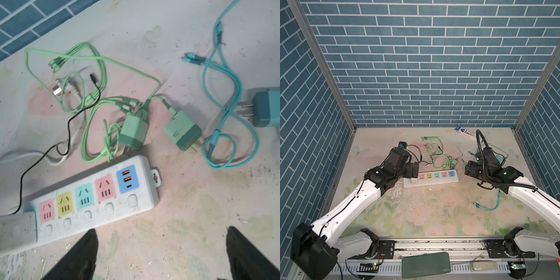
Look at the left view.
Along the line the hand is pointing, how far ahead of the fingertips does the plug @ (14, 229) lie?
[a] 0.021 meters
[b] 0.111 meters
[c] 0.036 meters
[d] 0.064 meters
b
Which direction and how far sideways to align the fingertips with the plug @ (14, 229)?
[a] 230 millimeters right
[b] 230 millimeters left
b
